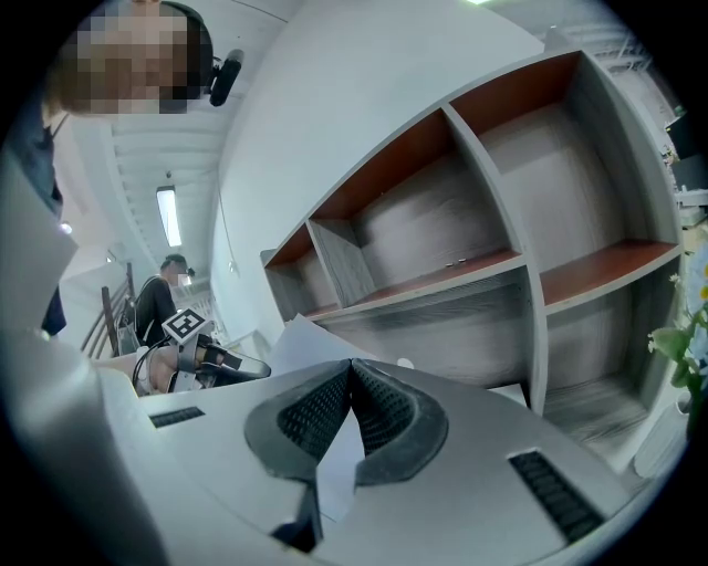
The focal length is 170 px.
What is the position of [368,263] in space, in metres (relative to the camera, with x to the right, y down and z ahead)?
(0.035, -0.041, 0.427)

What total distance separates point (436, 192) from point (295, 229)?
1.025ft

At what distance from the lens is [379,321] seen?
0.44 meters

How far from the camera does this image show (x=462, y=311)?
305 millimetres

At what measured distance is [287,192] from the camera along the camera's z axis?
1.893 ft

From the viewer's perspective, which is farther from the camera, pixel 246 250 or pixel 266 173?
pixel 246 250

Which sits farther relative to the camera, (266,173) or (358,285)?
(266,173)

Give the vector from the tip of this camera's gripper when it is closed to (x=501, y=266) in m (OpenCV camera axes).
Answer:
(0.173, -0.067, 0.047)

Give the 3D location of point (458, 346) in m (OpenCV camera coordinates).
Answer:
(0.230, 0.149, 0.324)

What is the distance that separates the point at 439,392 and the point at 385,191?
1.252ft

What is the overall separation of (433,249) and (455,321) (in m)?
0.16

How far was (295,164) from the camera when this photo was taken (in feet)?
1.68

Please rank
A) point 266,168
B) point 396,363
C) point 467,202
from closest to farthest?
1. point 467,202
2. point 396,363
3. point 266,168

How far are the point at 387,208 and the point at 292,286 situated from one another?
0.43 m

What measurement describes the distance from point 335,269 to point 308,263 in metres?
0.27

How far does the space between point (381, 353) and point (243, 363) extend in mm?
364

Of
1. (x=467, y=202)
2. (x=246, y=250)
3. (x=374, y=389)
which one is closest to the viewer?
(x=374, y=389)

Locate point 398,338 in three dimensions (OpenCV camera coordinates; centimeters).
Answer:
(11.4, 15.6, 41.8)

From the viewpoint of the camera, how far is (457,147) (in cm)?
23.3

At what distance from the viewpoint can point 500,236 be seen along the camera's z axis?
237mm

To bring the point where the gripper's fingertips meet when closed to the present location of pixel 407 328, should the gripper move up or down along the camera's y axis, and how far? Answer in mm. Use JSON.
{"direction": "down", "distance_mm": 69}

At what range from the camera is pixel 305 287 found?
2.052 feet

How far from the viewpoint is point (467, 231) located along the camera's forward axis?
0.27 m

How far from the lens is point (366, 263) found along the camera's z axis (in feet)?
1.41

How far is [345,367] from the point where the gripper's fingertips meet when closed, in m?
0.009

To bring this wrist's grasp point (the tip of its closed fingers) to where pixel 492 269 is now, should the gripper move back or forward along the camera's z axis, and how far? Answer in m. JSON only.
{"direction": "forward", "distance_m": 0.054}

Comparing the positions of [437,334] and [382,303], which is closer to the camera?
[382,303]
